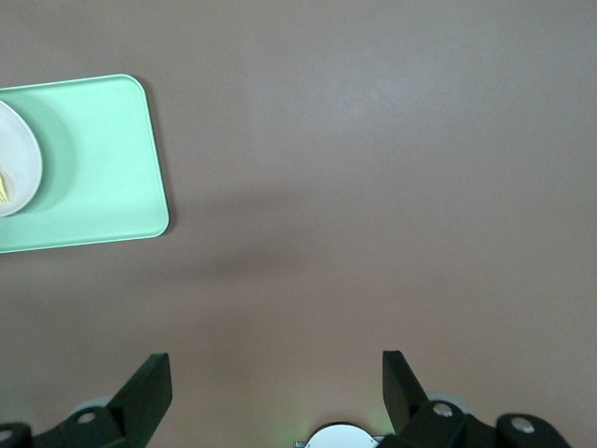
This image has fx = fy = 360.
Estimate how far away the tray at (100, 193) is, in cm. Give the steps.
Actual size ~ 26.8 cm
Edges: (68, 81), (85, 244)
Size in pixels = sqrt((85 - 68)**2 + (244 - 81)**2) = 164 px
Depth = focal length * actual size / size in pixels = 360 * 26.8 / 164 = 58.8 cm
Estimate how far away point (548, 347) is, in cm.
65.8
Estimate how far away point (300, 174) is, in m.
0.597
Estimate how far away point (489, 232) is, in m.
0.612
